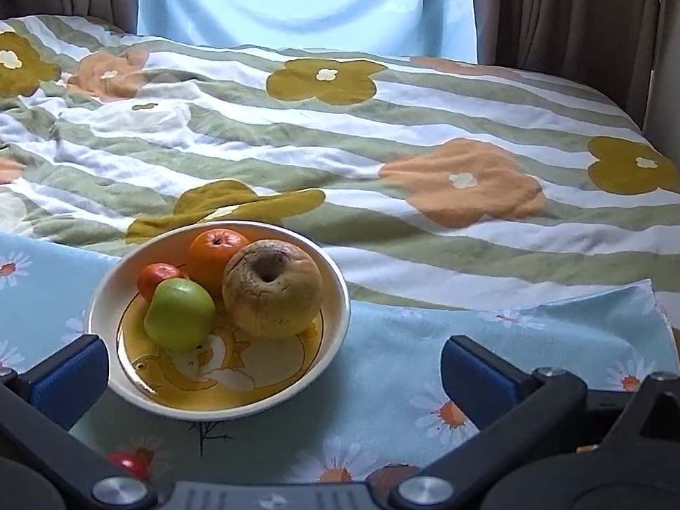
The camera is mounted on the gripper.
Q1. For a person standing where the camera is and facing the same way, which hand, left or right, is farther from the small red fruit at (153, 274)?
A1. Right

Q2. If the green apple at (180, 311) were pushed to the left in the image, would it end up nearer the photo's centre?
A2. No

